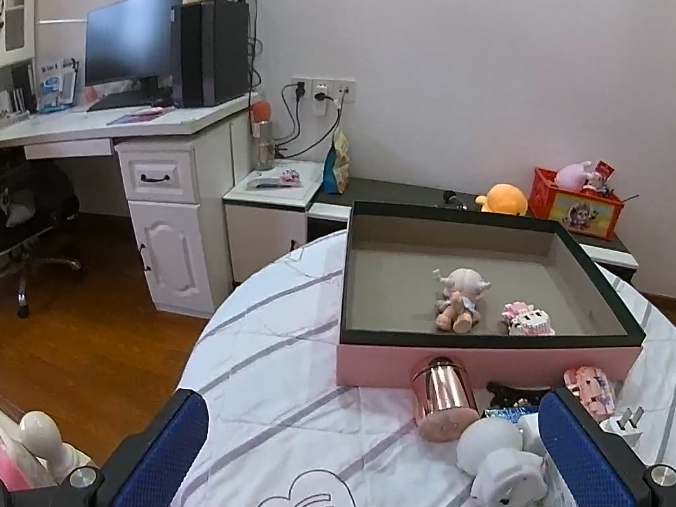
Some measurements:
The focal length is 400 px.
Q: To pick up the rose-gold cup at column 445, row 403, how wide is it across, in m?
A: 0.042m
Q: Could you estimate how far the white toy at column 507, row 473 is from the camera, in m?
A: 0.206m
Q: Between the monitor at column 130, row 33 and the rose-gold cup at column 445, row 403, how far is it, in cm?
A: 171.2cm
